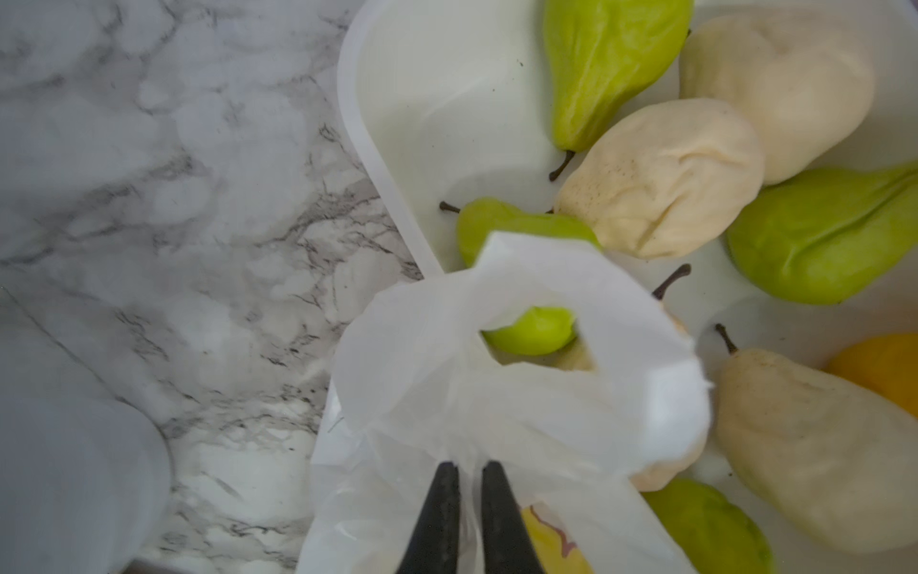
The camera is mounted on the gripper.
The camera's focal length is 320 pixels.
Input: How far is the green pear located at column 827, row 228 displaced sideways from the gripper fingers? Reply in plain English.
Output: From here, 17.1 cm to the right.
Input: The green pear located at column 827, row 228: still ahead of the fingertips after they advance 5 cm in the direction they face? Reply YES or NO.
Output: YES
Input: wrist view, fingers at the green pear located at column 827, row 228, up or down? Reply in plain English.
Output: Up, toward the green pear located at column 827, row 228.
